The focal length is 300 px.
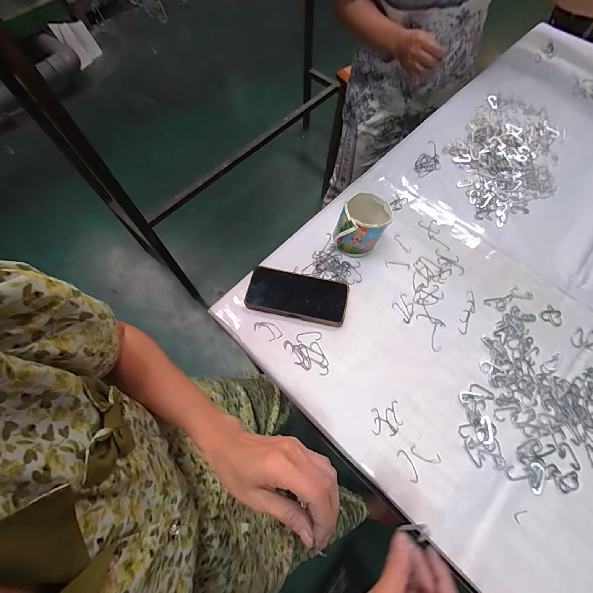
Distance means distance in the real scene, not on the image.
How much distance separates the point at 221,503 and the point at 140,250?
4.732 feet

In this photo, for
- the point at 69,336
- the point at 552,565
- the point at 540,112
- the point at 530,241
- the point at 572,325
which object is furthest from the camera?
the point at 540,112

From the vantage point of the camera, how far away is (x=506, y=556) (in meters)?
0.373

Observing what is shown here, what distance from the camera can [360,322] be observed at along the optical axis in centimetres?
50.2

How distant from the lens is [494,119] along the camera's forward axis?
708 millimetres

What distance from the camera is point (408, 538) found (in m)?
0.280

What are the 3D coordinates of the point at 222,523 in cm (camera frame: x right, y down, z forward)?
(-9.3, 28.5, 37.7)

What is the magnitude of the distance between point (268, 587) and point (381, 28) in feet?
3.977

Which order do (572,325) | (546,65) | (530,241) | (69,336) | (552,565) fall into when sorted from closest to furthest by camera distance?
(69,336), (552,565), (572,325), (530,241), (546,65)

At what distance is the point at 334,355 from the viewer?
0.482m

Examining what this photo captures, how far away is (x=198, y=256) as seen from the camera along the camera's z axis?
166.4cm

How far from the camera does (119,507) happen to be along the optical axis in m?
0.250

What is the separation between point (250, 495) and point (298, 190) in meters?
1.810

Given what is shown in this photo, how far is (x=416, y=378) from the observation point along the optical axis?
18.25 inches

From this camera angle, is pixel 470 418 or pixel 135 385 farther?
pixel 470 418

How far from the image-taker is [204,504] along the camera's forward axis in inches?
14.51

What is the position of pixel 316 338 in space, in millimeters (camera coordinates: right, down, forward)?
(33, 69, 494)

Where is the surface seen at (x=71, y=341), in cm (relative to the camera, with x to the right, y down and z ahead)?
(-17.1, 3.4, 22.8)

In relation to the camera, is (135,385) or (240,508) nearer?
(135,385)

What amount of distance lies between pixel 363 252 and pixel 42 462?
1.601 ft

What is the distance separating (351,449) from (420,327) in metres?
0.223

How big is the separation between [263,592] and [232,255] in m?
1.495

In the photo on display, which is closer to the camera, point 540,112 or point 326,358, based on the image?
point 326,358
